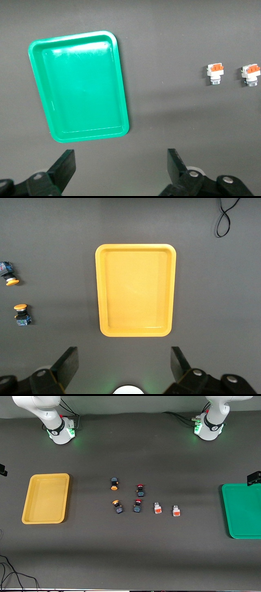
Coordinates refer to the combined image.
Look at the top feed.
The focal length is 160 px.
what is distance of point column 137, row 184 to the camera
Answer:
approx. 60.7 cm
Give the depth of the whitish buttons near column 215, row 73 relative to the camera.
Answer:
approx. 46.9 cm
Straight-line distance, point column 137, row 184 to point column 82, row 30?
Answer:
approx. 57.6 cm
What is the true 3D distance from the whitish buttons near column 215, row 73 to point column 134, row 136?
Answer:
approx. 32.9 cm
